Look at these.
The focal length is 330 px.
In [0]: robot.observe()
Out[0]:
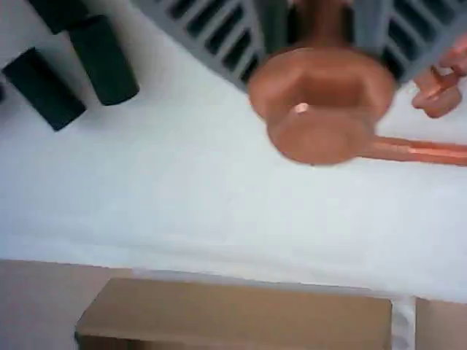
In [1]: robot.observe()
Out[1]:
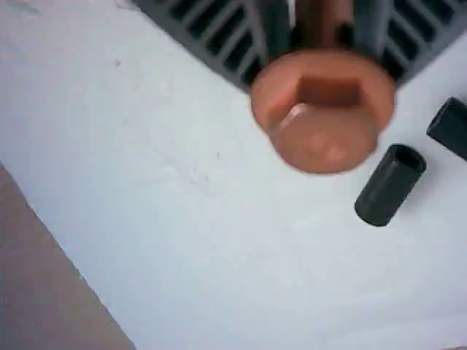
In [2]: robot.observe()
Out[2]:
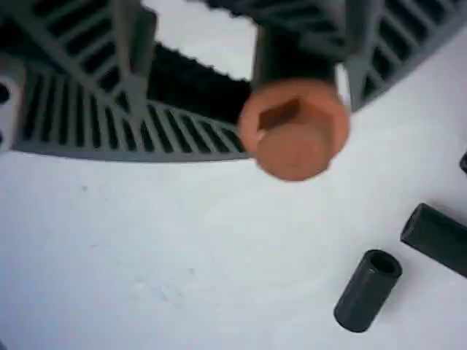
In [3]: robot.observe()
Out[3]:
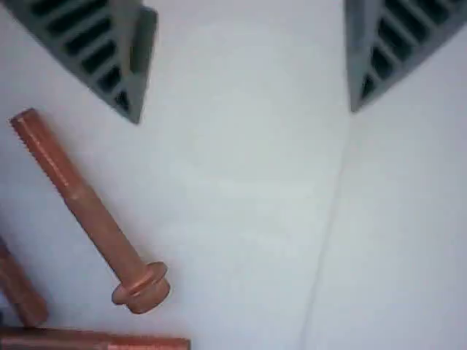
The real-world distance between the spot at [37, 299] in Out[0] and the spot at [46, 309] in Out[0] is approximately 0.008 m.
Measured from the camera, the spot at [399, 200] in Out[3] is 0.209 m away.
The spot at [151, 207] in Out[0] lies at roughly 0.212 m from the camera.
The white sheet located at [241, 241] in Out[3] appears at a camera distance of 0.202 m.
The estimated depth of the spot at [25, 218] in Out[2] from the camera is 0.225 m.
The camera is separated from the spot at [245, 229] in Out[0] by 0.210 m.
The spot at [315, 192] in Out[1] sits 0.263 m from the camera.
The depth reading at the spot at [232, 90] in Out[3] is 0.220 m.
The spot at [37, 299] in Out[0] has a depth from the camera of 0.212 m.
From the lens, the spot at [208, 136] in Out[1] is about 0.259 m away.
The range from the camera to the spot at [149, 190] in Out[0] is 0.208 m.
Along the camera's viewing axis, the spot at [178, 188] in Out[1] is 0.268 m out.
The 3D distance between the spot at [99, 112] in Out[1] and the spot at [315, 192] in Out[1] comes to 0.177 m.
